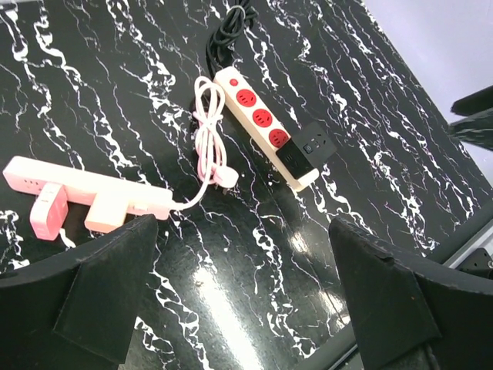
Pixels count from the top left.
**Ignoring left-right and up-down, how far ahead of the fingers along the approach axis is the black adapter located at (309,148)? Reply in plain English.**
The fingertips would draw even with the black adapter located at (309,148) after a forward move of 25.1 cm.

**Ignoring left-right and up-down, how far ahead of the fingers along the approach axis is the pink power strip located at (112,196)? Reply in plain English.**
The fingertips would draw even with the pink power strip located at (112,196) after a forward move of 15.5 cm.

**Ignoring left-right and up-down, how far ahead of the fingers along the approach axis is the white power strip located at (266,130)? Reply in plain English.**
The fingertips would draw even with the white power strip located at (266,130) after a forward move of 32.1 cm.

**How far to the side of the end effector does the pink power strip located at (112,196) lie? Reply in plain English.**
The left/right displacement of the pink power strip located at (112,196) relative to the tool tip is 17.2 cm to the left.

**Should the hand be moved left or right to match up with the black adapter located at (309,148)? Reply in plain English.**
With respect to the fingers, the black adapter located at (309,148) is located on the right.

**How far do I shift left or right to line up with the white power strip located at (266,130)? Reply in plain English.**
Measured left/right from the fingertips, the white power strip located at (266,130) sits 3.1 cm to the right.

